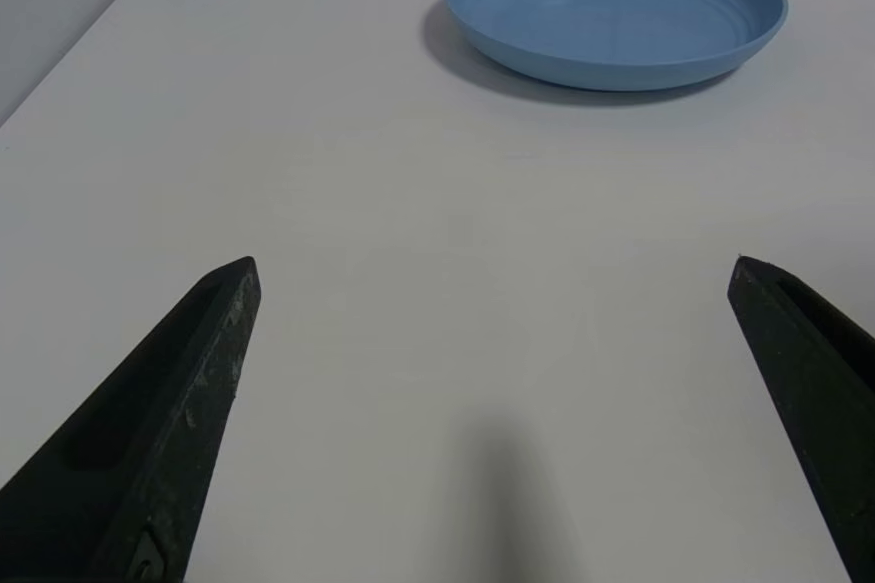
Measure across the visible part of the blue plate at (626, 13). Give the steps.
Physical span ≈ 19.3 cm
Edges: (451, 12), (786, 12)
Span in the image = 786 − 451 = 335 px
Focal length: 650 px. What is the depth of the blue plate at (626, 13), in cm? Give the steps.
Distance = focal length × physical span / span in the image = 650 × 19.3 / 335 = 37.4 cm
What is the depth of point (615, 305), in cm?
23.8
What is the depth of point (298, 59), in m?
0.389
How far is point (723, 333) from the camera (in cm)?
22.7
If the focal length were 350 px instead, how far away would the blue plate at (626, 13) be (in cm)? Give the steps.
Distance = focal length × physical span / span in the image = 350 × 19.3 / 335 = 20.2 cm
